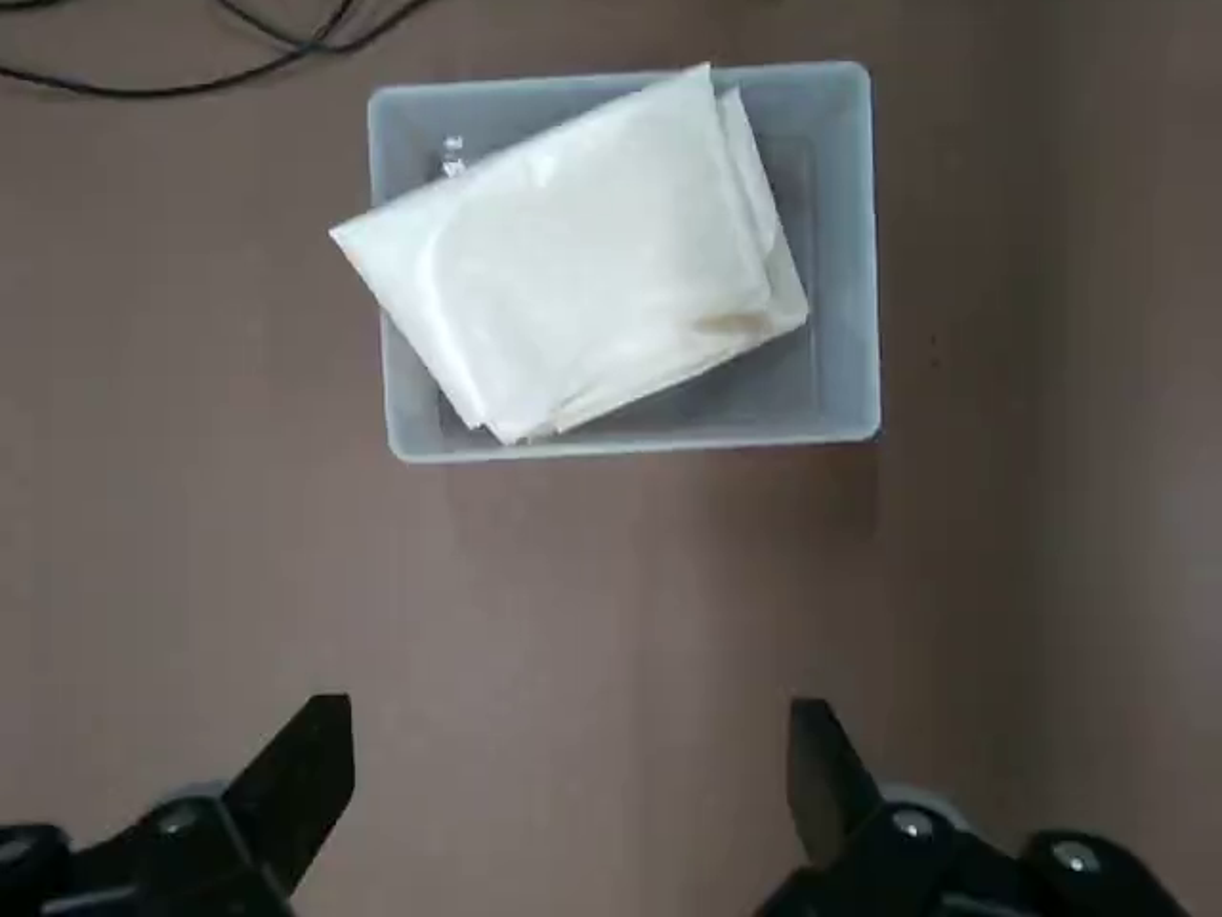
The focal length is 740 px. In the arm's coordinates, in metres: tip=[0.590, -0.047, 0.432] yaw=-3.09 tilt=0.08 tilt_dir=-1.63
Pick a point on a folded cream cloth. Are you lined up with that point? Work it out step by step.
Folded cream cloth: at (573, 260)
Going straight down, the gripper lands at: (608, 508)
Error right in the image ≈ -0.018 m
Error up in the image ≈ 0.170 m
Image right, in the arm's axes = (cos(yaw), sin(yaw)) = (cos(-3.09), sin(-3.09)) = (-0.999, -0.052)
Image up, in the arm's axes = (-sin(yaw), cos(yaw)) = (0.052, -0.999)
Move = error right * image right + error up * image up = -0.018 * (-0.999, -0.052) + 0.170 * (0.052, -0.999) = (0.027, -0.169) m
Goal = tip + move = (0.590, -0.047) + (0.027, -0.169) = (0.617, -0.216) m
Length of the move = sqrt(0.027^2 + (-0.169)^2) = 0.171 m
Lined up (within 0.02 m)? 0.171 >= 0.02, so no
